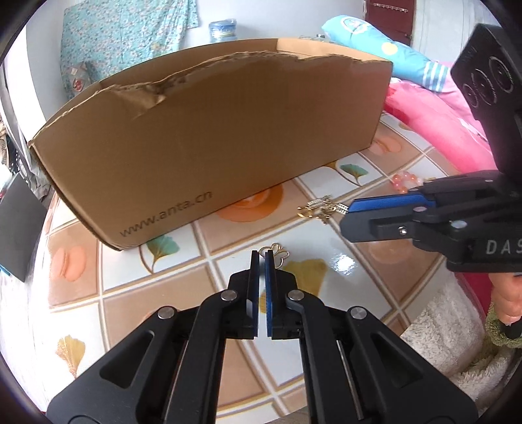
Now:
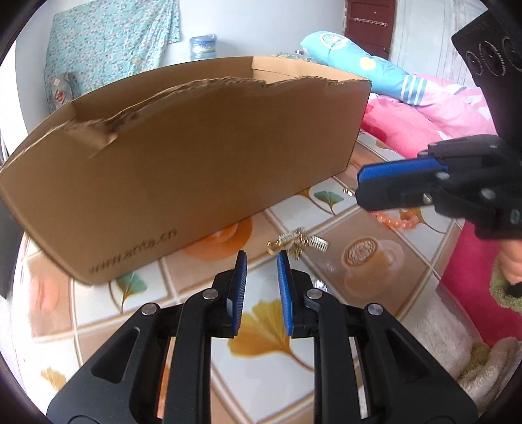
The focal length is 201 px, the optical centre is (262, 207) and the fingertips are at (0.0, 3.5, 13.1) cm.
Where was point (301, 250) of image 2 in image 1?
[329, 215]
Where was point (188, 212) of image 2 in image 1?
[223, 174]
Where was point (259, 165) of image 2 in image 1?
[290, 133]
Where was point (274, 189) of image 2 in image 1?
[304, 159]
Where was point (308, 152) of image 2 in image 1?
[334, 125]
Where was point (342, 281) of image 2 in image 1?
[367, 248]
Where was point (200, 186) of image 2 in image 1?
[236, 149]
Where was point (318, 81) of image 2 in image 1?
[344, 59]
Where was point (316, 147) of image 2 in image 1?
[342, 121]
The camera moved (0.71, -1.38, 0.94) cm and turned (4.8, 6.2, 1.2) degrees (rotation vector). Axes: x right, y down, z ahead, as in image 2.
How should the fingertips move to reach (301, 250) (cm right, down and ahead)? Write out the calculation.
Match in image 1: (329, 215)
Lens distortion: small
With the camera's turn undone = (329, 215) rotated by (-4.8, -6.2, -1.2) degrees = (306, 230)
Parallax in y = 230 - 250 = -20 px
Pixels from centre = 230 - 207 = 23 px
Depth = (focal length * move down - pixels from centre * move ahead) / parallax = (201 * (-1.38) - 23 * 0.94) / (-20) = (-277.38 - 21.62) / (-20) = -299 / (-20) = 14.9 cm
Right of the camera = (x - centre x) * depth / focal length = (301 - 262) * 14.9 / 201 = 2.9 cm
Down from the camera = (y - centre y) * depth / focal length = (250 - 207) * 14.9 / 201 = 3.2 cm
Offset = (right, down, depth) - fingertips = (2.9, 3.2, 14.9) - (0.0, 3.5, 13.1) = (2.9, -0.3, 1.8) cm
Is that point where the fingertips would close? no
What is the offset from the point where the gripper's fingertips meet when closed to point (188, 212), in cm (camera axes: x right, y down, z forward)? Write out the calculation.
Match in image 1: (223, 174)
Lens distortion: small
With the camera's turn undone = (223, 174) rotated by (-4.8, -6.2, -1.2) degrees = (200, 192)
Parallax in y = 192 - 212 = -20 px
Pixels from centre = 192 - 207 = -15 px
Depth = (focal length * move down - pixels from centre * move ahead) / parallax = (201 * (-1.38) - (-15) * 0.94) / (-20) = (-277.38 - (-14.1)) / (-20) = -263.28 / (-20) = 13.2 cm
Right of the camera ≈ -5.1 cm
Down from the camera ≈ 0.3 cm
Offset = (right, down, depth) - fingertips = (-5.1, 0.3, 13.2) - (0.0, 3.5, 13.1) = (-5.1, -3.2, 0.1) cm
Is that point where the fingertips would close? no
